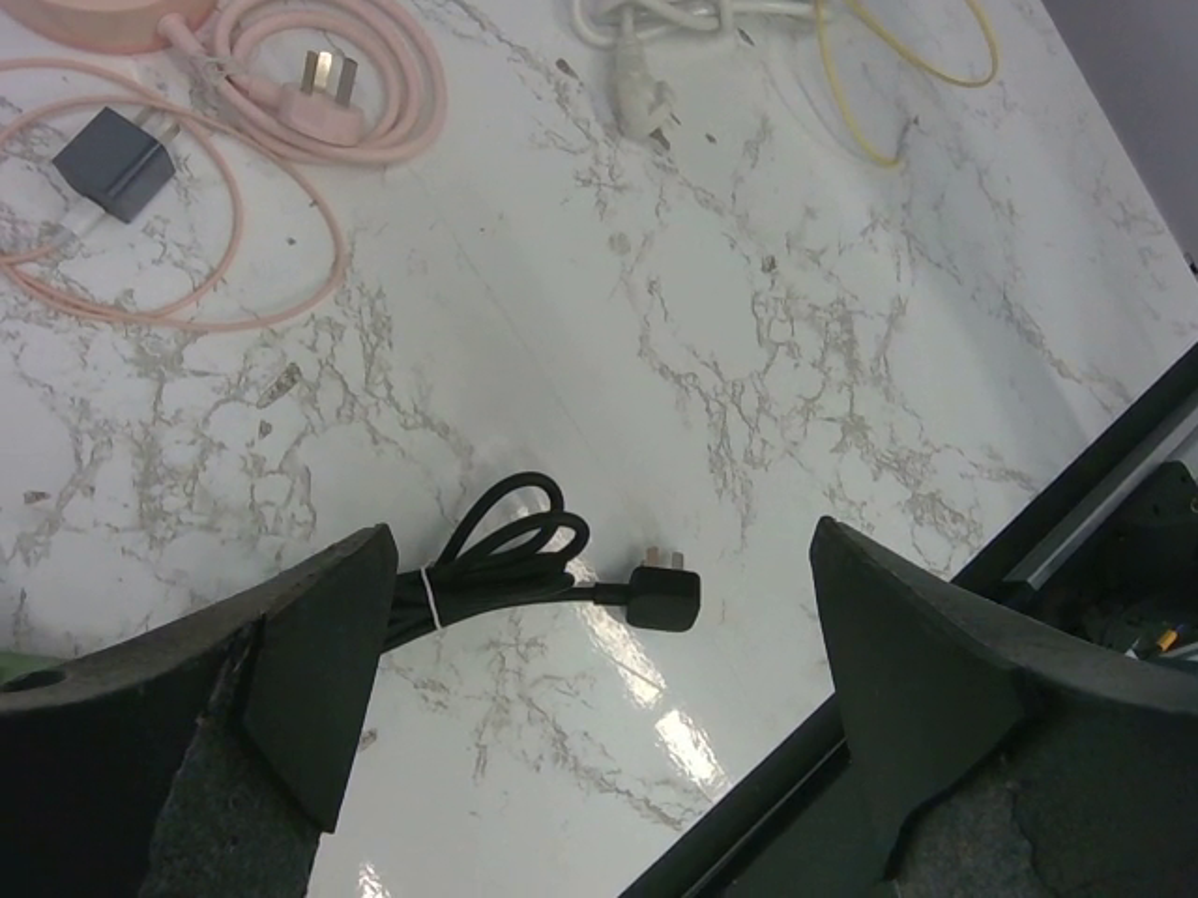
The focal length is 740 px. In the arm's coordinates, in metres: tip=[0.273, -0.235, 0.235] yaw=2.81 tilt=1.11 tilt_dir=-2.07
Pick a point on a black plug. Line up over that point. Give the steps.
Black plug: pixel (115, 163)
Spot straight below the gripper: (470, 575)
Gap right in the picture ~ -0.155 m
Gap up in the picture ~ 0.170 m
Picture right, in the arm's axes = (cos(yaw), sin(yaw)) = (cos(2.81), sin(2.81)) = (-0.946, 0.326)
Picture up, in the arm's axes = (-sin(yaw), cos(yaw)) = (-0.326, -0.946)
Move = gap right * picture right + gap up * picture up = -0.155 * (-0.946, 0.326) + 0.170 * (-0.326, -0.946) = (0.091, -0.211) m
Goal = tip + move = (0.273, -0.235) + (0.091, -0.211) = (0.364, -0.446) m
Length of the move = sqrt(0.091**2 + (-0.211)**2) = 0.230 m
Lined up already (within 0.02 m)? 0.230 >= 0.02, so no
